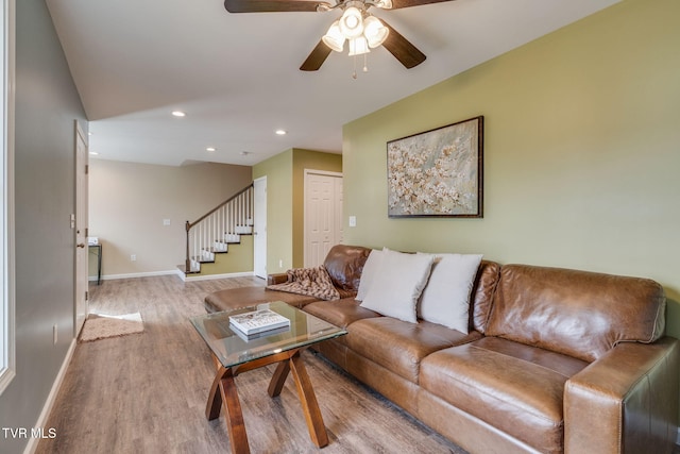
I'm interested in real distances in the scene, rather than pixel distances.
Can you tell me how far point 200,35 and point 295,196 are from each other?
3.23 m

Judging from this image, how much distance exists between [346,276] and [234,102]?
2.12 metres

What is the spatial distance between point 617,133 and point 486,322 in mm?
1379

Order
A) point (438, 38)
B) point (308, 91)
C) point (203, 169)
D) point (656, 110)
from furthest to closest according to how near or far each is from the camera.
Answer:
point (203, 169) → point (308, 91) → point (438, 38) → point (656, 110)

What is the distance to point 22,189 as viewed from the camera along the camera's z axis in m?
1.48

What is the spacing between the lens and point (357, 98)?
10.4ft

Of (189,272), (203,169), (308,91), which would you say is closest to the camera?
(308,91)

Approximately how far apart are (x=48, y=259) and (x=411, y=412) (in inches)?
93.1

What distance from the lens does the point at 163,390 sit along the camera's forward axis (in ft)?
7.15

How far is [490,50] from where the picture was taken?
2.32 m

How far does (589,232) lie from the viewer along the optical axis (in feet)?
6.46

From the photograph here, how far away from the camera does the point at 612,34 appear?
1865 millimetres

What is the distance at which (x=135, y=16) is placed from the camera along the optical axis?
6.21ft

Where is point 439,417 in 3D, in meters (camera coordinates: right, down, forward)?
(0.51, 0.97, 1.62)

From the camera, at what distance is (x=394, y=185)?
3271 millimetres

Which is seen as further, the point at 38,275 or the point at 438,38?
the point at 438,38

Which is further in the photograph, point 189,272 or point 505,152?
point 189,272

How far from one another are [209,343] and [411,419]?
1234mm

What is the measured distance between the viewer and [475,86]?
2.56 metres

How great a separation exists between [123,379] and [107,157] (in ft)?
17.0

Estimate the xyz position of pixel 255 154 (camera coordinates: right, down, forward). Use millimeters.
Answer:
(-1529, -1308, 5738)

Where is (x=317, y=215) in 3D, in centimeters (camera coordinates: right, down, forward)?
(-39, -20, 545)
